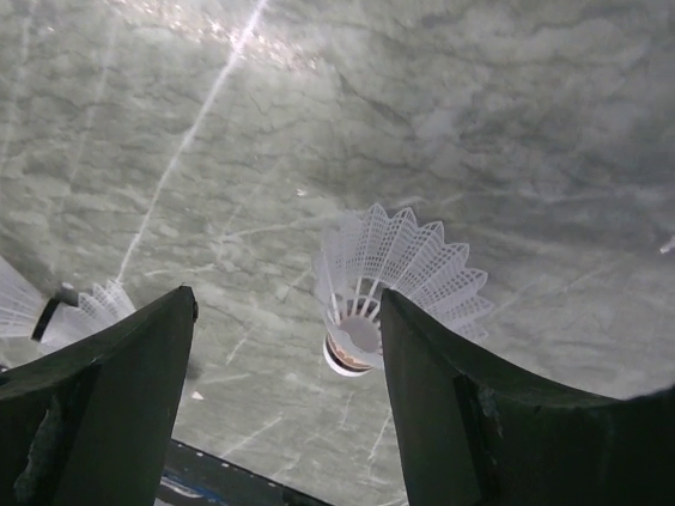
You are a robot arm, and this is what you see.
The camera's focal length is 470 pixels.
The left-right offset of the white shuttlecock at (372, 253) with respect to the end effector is 3.4 cm to the right.
